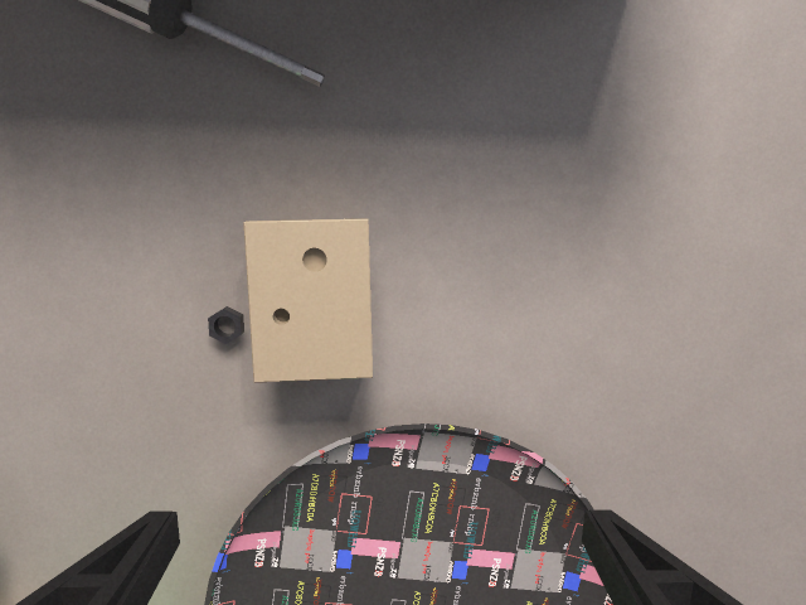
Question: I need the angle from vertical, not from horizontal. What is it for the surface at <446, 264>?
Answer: 90 degrees

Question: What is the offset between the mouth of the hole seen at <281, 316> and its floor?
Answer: 7 mm

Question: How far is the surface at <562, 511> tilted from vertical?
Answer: 67 degrees

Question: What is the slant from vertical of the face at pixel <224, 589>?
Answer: 59 degrees

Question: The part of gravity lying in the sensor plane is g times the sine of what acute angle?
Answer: 10 degrees

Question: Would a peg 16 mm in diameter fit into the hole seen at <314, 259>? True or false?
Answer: false

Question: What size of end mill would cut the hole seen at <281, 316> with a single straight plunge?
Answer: 7 mm

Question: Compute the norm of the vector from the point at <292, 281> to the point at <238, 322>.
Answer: 56 mm

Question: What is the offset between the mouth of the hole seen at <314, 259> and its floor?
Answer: 5 mm

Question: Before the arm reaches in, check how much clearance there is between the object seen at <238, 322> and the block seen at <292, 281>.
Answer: 12 mm

